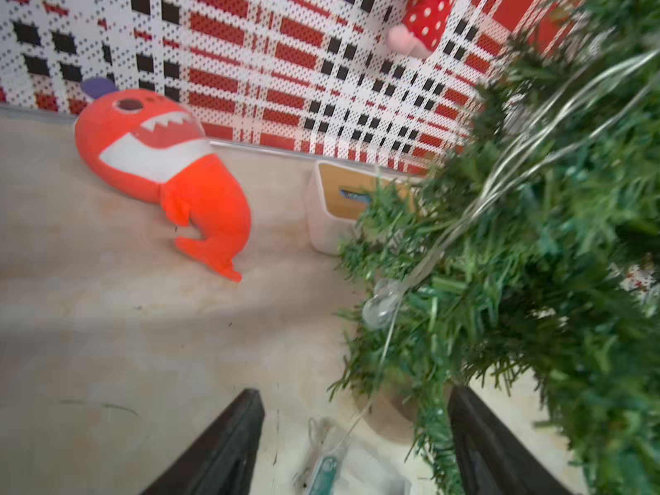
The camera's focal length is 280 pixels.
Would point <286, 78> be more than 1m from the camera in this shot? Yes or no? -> No.
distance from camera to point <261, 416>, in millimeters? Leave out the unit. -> 99
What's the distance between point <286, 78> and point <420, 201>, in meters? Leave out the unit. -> 0.421
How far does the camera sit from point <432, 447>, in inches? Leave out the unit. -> 7.4
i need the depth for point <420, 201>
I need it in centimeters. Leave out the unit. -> 15.5
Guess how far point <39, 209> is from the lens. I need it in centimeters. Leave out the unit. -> 29.3
